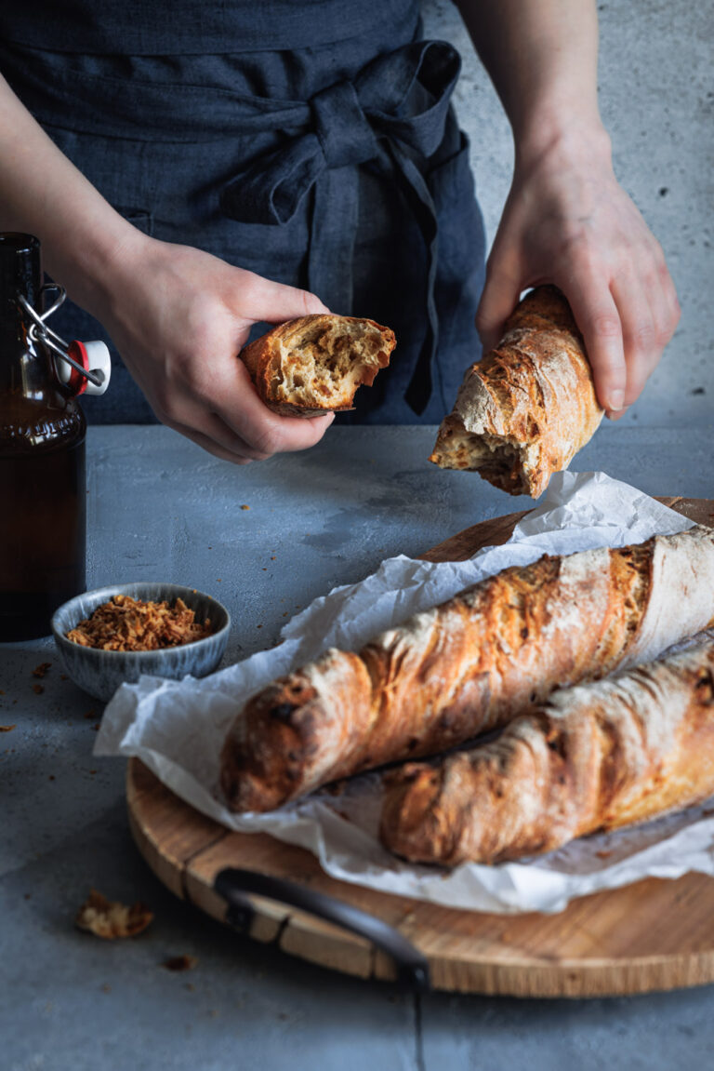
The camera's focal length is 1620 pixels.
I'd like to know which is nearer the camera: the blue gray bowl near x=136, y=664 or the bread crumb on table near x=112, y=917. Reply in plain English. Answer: Closer: the bread crumb on table
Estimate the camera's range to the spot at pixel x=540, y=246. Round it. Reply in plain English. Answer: I'd say 1.26m.
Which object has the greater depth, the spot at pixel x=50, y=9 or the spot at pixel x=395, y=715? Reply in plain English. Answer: Probably the spot at pixel x=50, y=9.
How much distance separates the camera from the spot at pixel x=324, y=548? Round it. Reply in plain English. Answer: About 1.18m from the camera.
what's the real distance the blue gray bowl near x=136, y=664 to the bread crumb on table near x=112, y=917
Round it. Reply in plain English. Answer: I'd say 0.17m.
